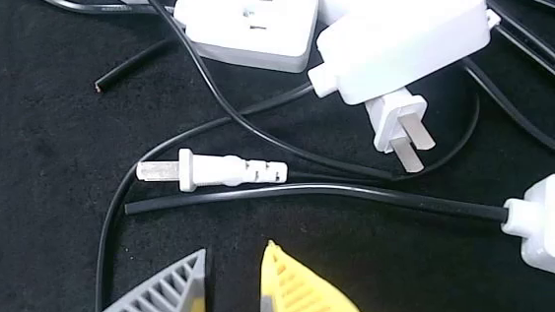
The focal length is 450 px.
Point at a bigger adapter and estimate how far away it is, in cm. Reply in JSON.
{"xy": [407, 27], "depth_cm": 14.0}
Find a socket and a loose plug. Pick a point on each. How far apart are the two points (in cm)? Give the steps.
Socket: pixel (249, 17), depth ~ 17.4 cm
Loose plug: pixel (215, 170), depth ~ 16.2 cm
Gap in the image plane ~ 6.1 cm
Depth gap = 17.4 - 16.2 = 1.2 cm
Total distance = sqrt(gap in the image plane**2 + depth gap**2) = sqrt(6.1**2 + 1.2**2) = 6.2 cm
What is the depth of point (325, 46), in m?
0.15
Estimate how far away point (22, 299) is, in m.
0.17
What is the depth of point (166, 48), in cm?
19.8
